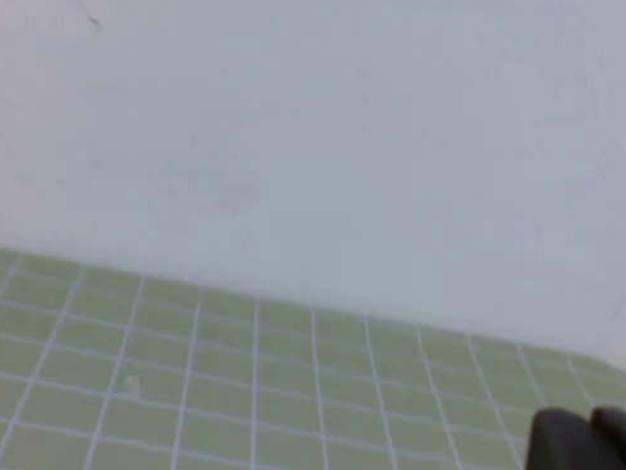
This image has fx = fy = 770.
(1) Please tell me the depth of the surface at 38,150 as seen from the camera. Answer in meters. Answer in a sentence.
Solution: Relative to the camera, the surface at 38,150 sits at a depth of 0.580 meters.
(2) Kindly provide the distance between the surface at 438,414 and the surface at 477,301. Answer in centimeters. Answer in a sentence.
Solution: Between the surface at 438,414 and the surface at 477,301, the distance is 13.4 centimeters.
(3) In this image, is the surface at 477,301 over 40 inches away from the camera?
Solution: no
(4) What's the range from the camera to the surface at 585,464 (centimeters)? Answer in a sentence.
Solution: The range from the camera to the surface at 585,464 is 9.8 centimeters.
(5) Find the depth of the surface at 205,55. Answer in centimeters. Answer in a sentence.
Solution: In this image, the depth of the surface at 205,55 is roughly 55.5 centimeters.
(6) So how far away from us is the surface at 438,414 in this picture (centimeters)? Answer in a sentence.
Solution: The z-distance from the camera to the surface at 438,414 is 58.2 centimeters.
